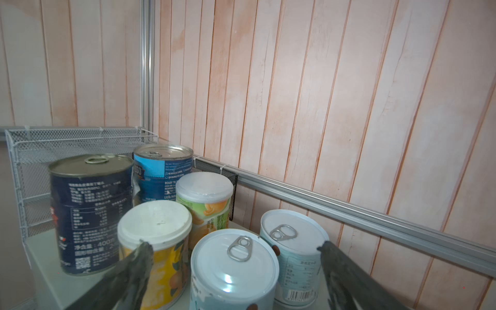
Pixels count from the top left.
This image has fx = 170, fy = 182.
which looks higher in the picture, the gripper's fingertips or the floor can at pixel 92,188 The floor can at pixel 92,188 is higher in the picture.
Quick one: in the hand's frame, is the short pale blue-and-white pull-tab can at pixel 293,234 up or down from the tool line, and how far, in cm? Move the gripper 7.4 centimetres down.
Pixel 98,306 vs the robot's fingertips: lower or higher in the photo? In the photo, pixel 98,306 appears lower than the robot's fingertips.
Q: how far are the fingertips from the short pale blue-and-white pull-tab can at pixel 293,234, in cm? My estimate: 12.1 centimetres.
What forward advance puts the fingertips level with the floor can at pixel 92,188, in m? The floor can at pixel 92,188 is 0.074 metres ahead.
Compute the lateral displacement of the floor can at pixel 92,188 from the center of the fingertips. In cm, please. 13.7 centimetres to the left or so.
